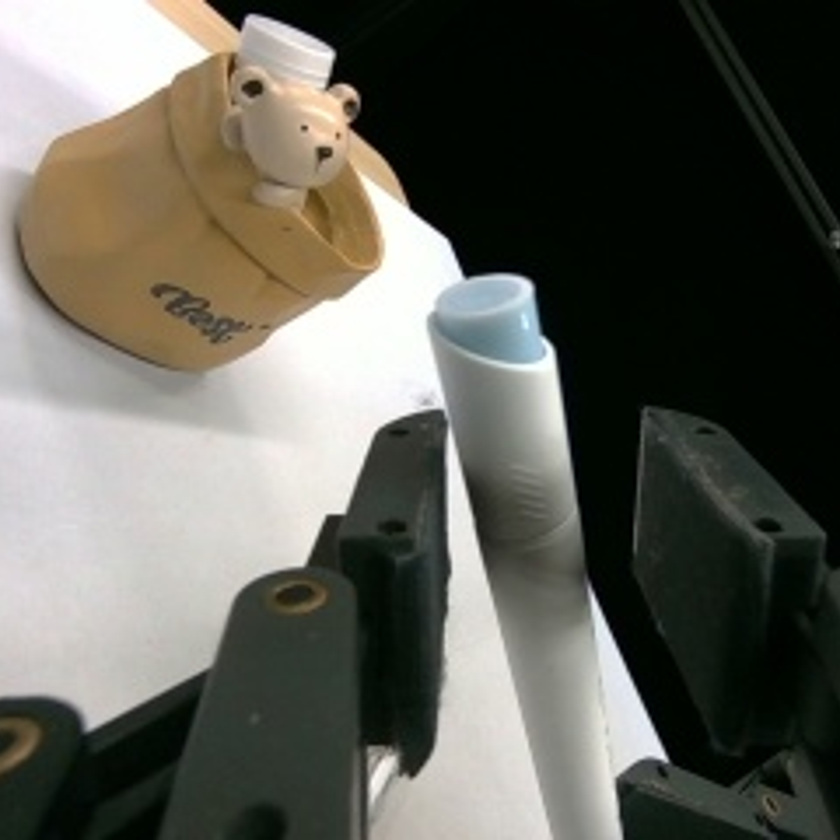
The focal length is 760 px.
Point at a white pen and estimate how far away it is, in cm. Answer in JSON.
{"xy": [491, 344], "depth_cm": 7.8}
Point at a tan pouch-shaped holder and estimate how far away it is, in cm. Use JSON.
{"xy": [180, 267], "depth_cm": 21.2}
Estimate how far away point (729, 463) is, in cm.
8.9
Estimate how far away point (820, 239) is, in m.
1.10
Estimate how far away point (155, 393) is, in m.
0.25
